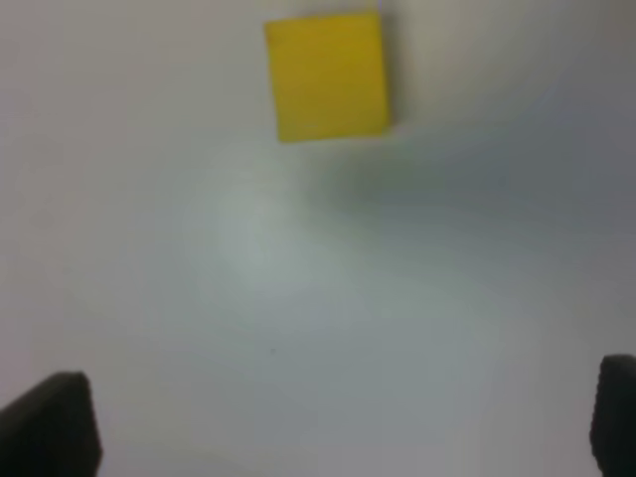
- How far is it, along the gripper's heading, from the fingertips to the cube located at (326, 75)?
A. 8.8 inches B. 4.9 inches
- B
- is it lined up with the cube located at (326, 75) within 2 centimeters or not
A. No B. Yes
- A
